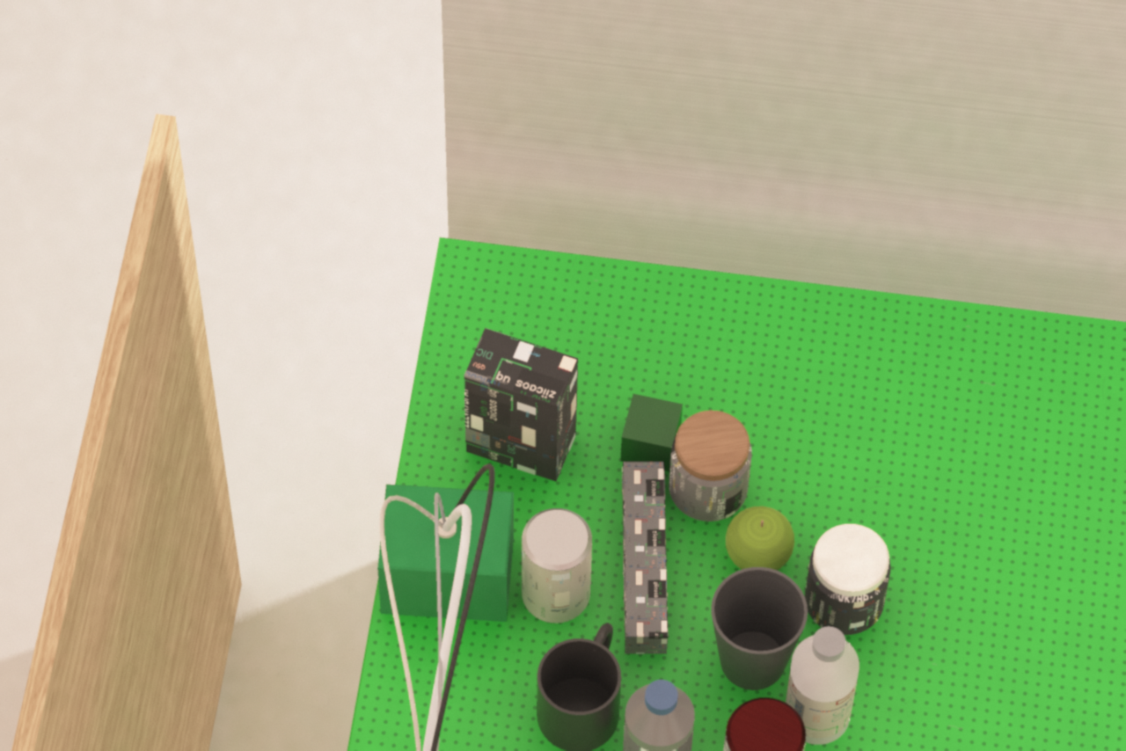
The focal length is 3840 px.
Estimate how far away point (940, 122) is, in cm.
380.2
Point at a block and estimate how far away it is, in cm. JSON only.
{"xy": [650, 430], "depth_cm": 374.8}
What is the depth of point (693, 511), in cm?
373.9
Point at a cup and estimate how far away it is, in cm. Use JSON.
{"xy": [757, 625], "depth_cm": 368.5}
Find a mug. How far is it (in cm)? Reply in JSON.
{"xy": [579, 692], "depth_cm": 366.1}
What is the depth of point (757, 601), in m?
3.652
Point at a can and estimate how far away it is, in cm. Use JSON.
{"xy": [556, 565], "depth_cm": 359.6}
